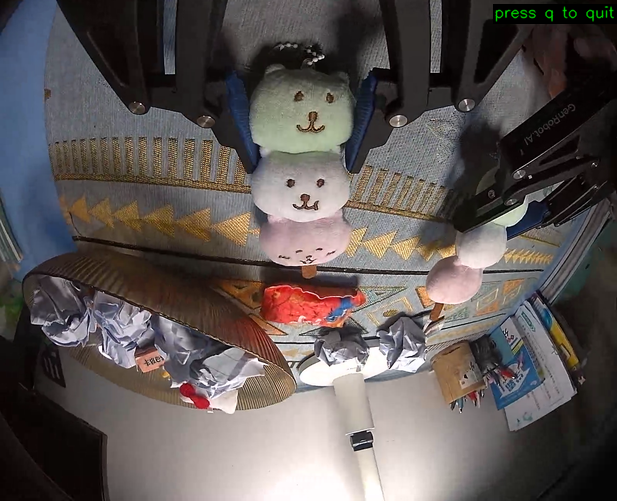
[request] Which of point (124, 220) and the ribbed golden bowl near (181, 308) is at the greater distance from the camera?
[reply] point (124, 220)
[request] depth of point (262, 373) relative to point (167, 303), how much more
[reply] 8.3 centimeters
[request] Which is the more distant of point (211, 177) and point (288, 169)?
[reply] point (211, 177)
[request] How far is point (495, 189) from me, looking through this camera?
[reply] 10.0 centimeters
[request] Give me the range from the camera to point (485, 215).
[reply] 11.4 centimeters
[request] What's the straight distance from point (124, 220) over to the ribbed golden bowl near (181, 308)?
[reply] 9.3 centimeters
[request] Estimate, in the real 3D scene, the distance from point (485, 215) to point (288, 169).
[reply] 11.8 centimeters
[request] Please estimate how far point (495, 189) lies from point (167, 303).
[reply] 17.9 centimeters
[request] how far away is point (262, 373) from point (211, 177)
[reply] 16.4 centimeters
